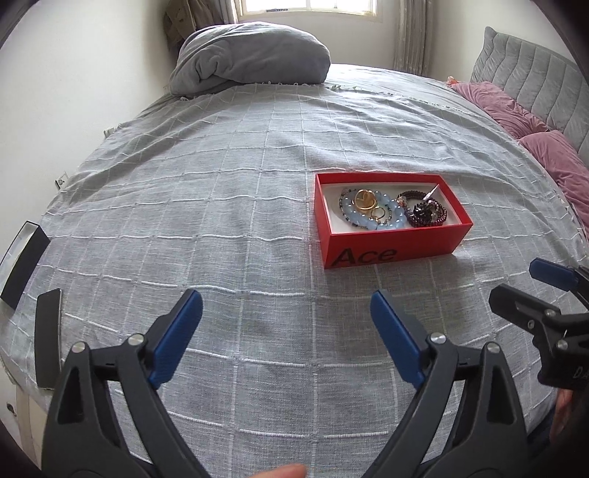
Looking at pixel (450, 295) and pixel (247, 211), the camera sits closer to pixel (450, 295).
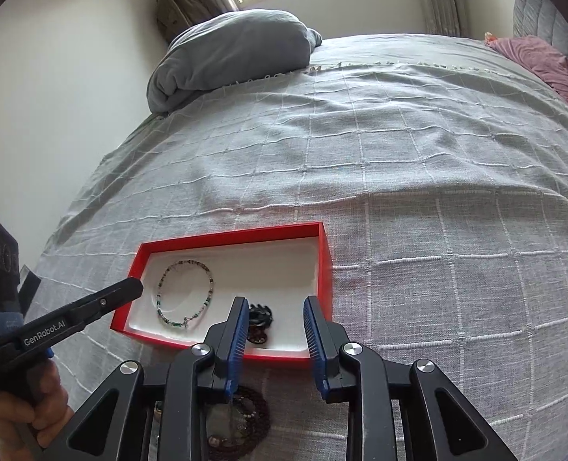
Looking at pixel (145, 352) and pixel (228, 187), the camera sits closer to pixel (145, 352).
